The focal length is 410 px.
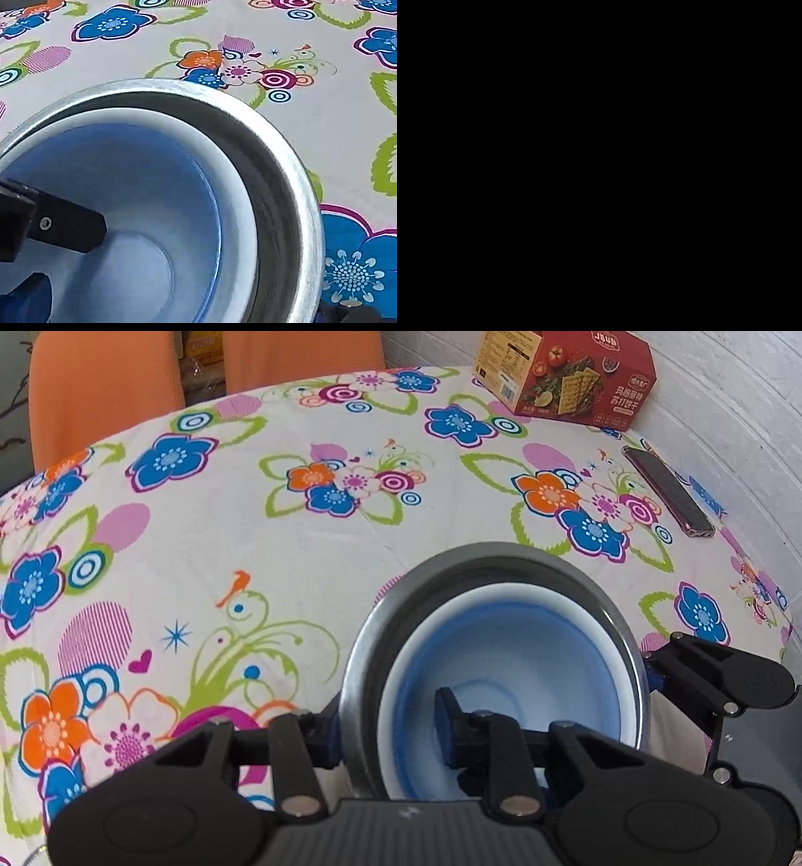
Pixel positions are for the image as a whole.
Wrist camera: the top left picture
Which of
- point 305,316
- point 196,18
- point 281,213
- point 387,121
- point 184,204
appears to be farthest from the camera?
point 196,18

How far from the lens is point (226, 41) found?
0.367m

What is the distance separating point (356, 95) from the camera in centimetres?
28.7

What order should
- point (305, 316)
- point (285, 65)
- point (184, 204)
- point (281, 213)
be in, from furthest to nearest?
point (285, 65), point (184, 204), point (281, 213), point (305, 316)

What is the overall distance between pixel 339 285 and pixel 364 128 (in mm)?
121

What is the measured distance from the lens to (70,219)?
5.49 inches

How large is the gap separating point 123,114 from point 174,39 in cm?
25.9

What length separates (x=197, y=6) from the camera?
0.441 m

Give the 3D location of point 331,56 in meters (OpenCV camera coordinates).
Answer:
(0.114, -0.090, 0.333)

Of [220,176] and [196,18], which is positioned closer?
[220,176]

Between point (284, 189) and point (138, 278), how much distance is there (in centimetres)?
6.4

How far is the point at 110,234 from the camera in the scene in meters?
0.157

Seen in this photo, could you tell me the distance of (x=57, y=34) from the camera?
0.430 metres

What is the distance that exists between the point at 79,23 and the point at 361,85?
12.39 inches

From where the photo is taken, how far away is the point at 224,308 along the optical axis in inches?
4.00

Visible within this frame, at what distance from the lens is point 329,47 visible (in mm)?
344

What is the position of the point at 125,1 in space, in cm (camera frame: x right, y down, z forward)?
(-8.6, -19.7, 47.6)

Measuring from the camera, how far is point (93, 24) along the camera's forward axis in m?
0.434

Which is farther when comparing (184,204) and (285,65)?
(285,65)

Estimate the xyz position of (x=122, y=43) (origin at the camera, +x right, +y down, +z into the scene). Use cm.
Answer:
(-7.2, -11.5, 38.7)

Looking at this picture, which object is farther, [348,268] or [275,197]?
[348,268]

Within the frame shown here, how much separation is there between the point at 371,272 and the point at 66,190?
14.3cm

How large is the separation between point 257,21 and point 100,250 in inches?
12.30
